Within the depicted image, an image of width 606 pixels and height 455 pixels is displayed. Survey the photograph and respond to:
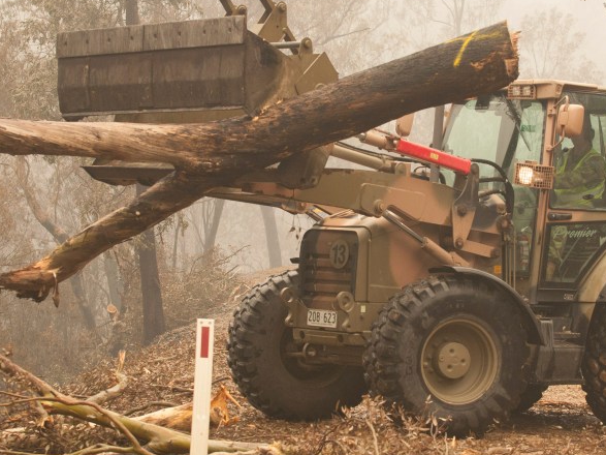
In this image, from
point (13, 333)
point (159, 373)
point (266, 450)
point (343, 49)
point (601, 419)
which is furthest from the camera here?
point (343, 49)

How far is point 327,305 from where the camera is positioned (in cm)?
1041

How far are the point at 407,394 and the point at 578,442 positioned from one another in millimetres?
1586

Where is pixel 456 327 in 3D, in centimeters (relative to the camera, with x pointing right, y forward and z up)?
(120, 988, -78)

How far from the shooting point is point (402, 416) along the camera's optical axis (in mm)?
9098

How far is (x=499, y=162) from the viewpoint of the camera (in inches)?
428

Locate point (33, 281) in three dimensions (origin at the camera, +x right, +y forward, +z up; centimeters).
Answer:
(-197, 948, -39)

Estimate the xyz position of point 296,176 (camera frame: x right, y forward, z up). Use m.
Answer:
(-0.05, 9.82, 0.39)

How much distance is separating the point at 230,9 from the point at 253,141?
1.14m

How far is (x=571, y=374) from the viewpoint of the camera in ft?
33.9

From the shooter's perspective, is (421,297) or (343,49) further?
(343,49)

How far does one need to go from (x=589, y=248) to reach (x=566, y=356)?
1110 mm

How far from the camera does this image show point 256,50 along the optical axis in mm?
9352

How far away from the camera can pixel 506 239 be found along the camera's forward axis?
35.1 feet

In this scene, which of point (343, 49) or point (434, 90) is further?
point (343, 49)

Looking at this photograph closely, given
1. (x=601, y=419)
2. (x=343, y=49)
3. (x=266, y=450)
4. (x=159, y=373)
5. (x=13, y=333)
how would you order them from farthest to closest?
(x=343, y=49) → (x=13, y=333) → (x=159, y=373) → (x=601, y=419) → (x=266, y=450)

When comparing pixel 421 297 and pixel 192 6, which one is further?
pixel 192 6

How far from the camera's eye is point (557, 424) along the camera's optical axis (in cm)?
1134

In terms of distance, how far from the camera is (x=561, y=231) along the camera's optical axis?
35.5 ft

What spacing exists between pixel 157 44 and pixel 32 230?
46.4 metres

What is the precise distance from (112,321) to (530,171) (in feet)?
105

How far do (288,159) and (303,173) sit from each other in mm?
152

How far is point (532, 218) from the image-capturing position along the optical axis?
423 inches
